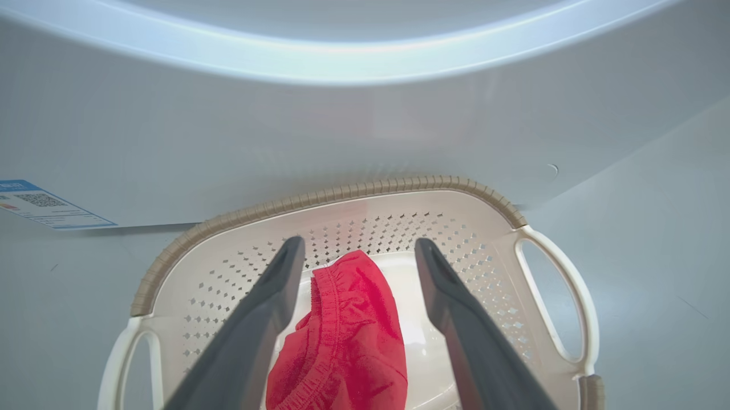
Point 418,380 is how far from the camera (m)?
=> 0.256 m
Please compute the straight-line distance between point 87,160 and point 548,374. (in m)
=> 0.315 m
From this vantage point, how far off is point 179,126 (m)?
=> 0.140 m
